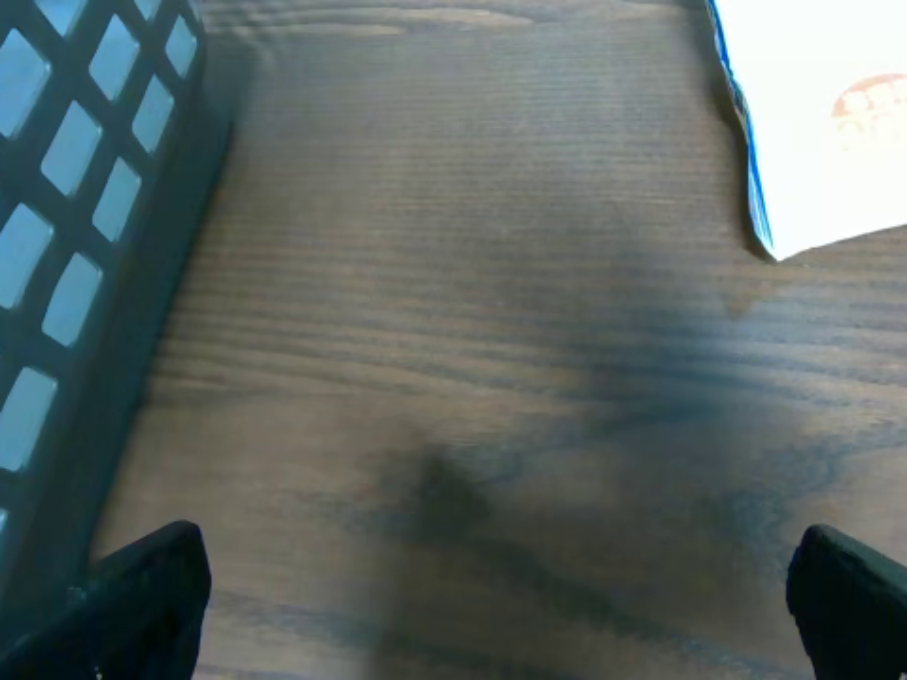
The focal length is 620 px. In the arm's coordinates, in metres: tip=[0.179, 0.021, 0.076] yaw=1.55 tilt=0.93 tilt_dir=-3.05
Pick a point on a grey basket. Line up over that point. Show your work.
Grey basket: pixel (55, 129)
Where the gripper would land: (531, 599)
Offset right in the image ~ -0.117 m
Offset up in the image ~ 0.108 m
Image right, in the arm's axes = (cos(yaw), sin(yaw)) = (cos(1.55), sin(1.55)) = (0.021, 1.000)
Image up, in the arm's axes = (-sin(yaw), cos(yaw)) = (-1.000, 0.021)
Move = offset right * image right + offset up * image up = -0.117 * (0.021, 1.000) + 0.108 * (-1.000, 0.021) = (-0.110, -0.115) m
Goal = tip + move = (0.179, 0.021) + (-0.110, -0.115) = (0.069, -0.094) m
Length of the move = sqrt((-0.110)**2 + (-0.115)**2) = 0.159 m
Lined up already (within 0.02 m)? 0.159 >= 0.02, so no
